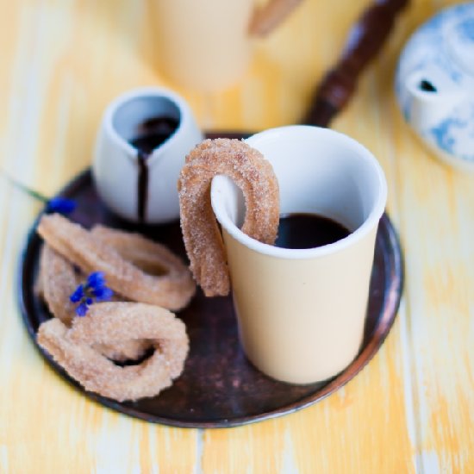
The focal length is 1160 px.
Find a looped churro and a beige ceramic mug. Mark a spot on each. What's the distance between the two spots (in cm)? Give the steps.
Looped churro: pixel (119, 264), depth ≈ 58.3 cm
Beige ceramic mug: pixel (306, 281), depth ≈ 50.3 cm
Gap across the image ≈ 8.9 cm
Depth gap = 58.3 − 50.3 = 8.0 cm
Distance = √(gap across the image² + depth gap²) = √(8.9² + 8.0²) = 12.0 cm
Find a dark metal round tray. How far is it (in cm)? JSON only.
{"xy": [215, 336], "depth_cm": 58.3}
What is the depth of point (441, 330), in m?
0.587
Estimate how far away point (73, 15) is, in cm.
75.8
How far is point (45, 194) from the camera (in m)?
0.653
